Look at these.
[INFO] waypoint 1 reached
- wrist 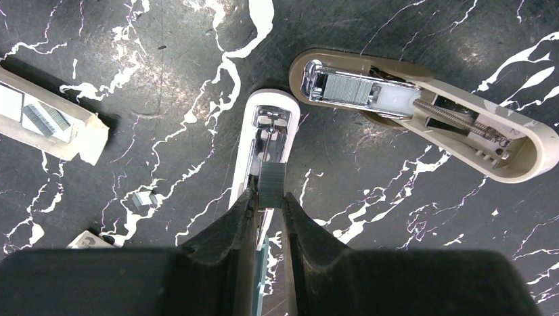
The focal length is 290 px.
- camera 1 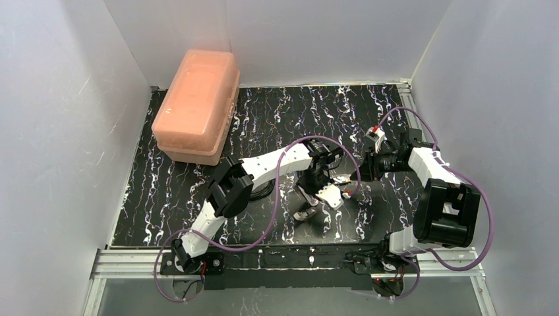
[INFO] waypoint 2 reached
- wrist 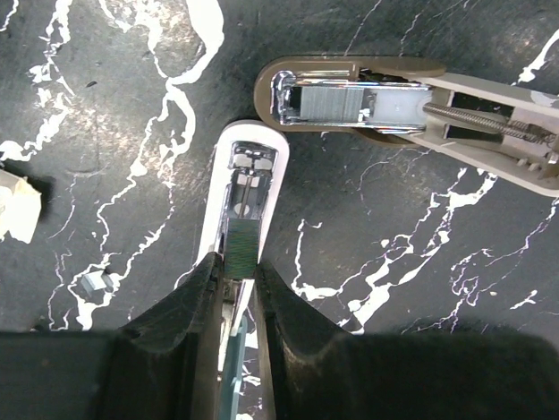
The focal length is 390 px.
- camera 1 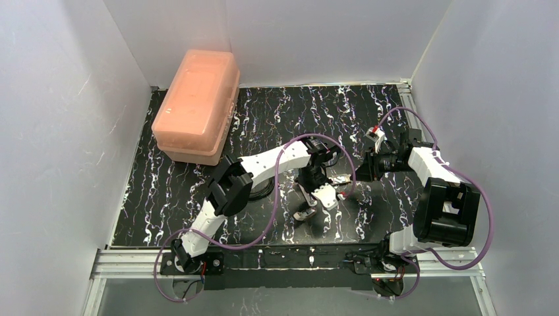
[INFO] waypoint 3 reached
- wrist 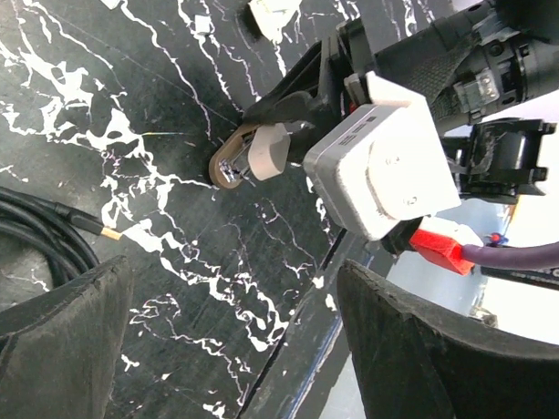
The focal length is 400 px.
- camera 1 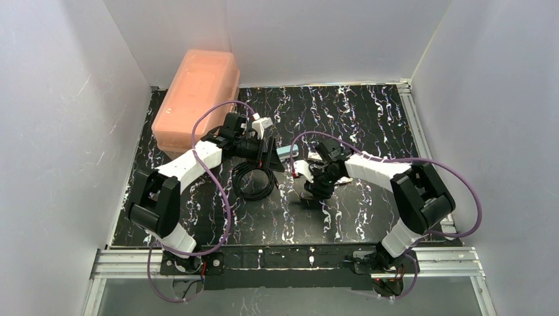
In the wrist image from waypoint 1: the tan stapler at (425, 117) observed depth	138 mm
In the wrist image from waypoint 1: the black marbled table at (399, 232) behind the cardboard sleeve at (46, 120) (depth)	64 mm
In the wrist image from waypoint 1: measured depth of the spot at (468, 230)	221 mm
